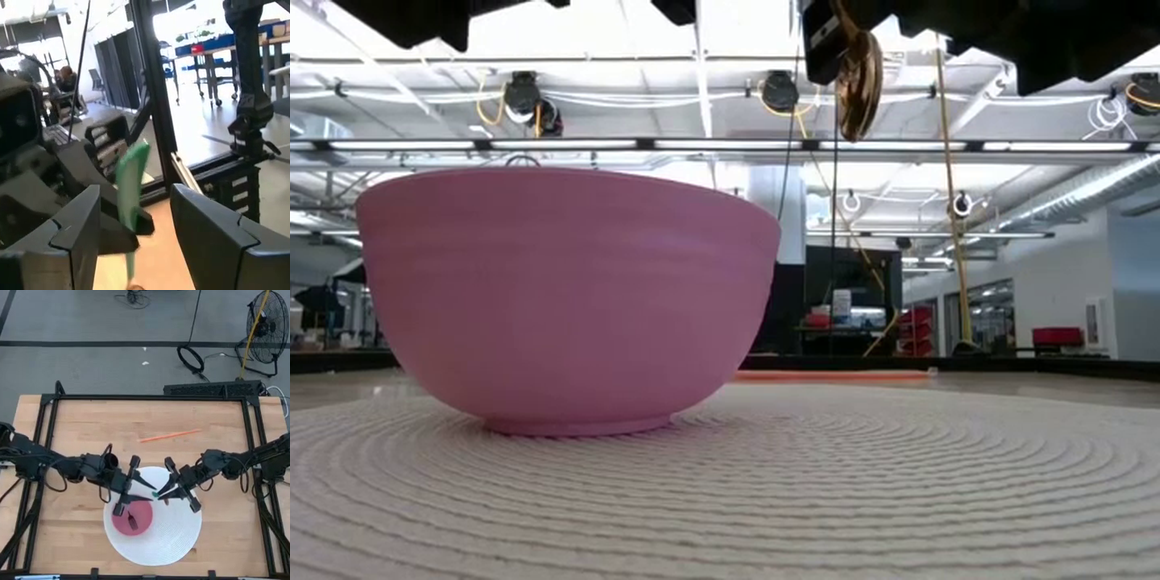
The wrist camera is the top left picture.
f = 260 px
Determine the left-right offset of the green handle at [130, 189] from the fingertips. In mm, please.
Should be 1 mm left.
